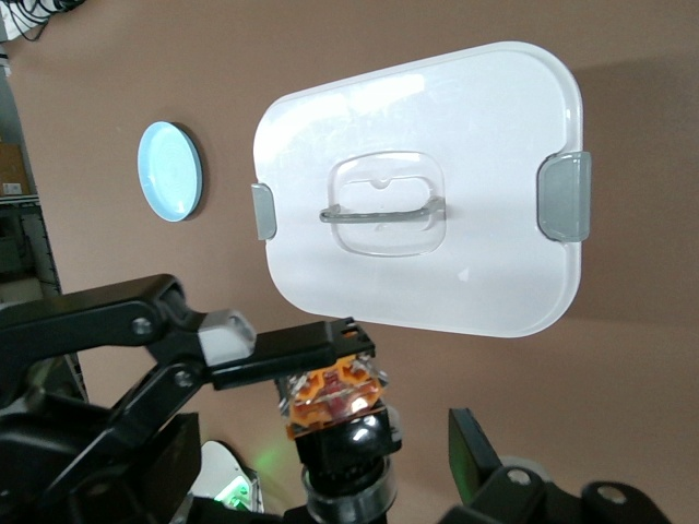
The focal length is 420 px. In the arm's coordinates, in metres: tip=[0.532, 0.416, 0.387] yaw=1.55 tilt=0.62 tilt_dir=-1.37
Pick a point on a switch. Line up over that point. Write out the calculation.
Switch: at (333, 395)
Spot straight below the gripper: (324, 417)
Offset right in the image ~ 0.005 m
Offset up in the image ~ 0.012 m
Image right, in the arm's axes = (cos(yaw), sin(yaw)) = (cos(1.55), sin(1.55)) = (0.021, 1.000)
Image up, in the arm's axes = (-sin(yaw), cos(yaw)) = (-1.000, 0.021)
Move = offset right * image right + offset up * image up = 0.005 * (0.021, 1.000) + 0.012 * (-1.000, 0.021) = (-0.012, 0.005) m
Goal = tip + move = (0.532, 0.416) + (-0.012, 0.005) = (0.520, 0.421) m
Distance to move = sqrt((-0.012)**2 + 0.005**2) = 0.013 m
Lined up before moving (within 0.02 m)? 0.013 < 0.02, so yes
